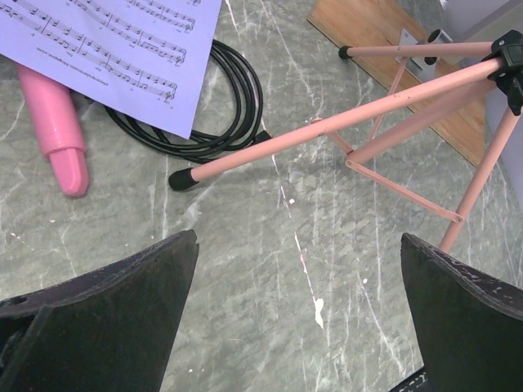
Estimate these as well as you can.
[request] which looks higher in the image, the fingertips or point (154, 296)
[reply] The fingertips.
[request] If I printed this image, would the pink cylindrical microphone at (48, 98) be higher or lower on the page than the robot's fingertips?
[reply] Higher.
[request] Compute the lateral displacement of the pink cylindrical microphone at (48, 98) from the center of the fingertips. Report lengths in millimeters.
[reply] Left 210 millimeters.
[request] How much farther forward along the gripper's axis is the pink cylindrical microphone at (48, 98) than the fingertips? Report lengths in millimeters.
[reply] 160 millimeters.
